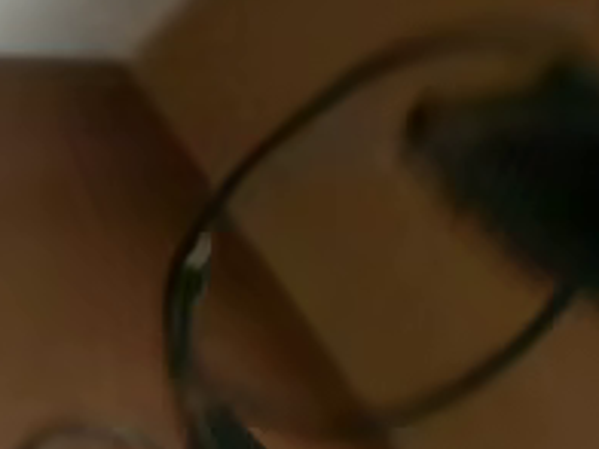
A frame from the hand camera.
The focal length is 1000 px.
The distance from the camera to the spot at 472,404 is 105.9 cm.
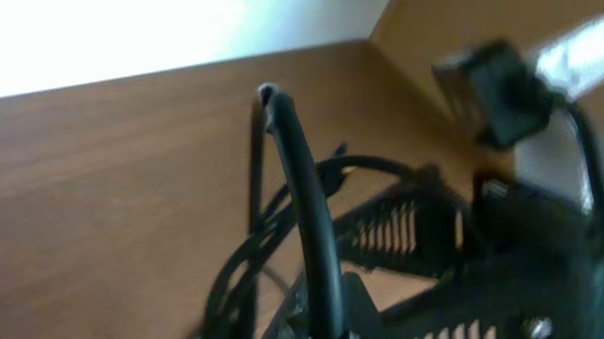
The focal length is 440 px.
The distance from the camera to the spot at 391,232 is 23.9 cm.
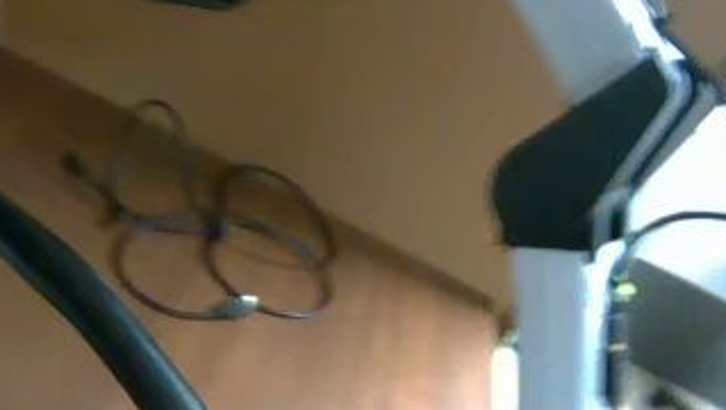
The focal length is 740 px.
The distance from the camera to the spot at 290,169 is 102.2 cm.
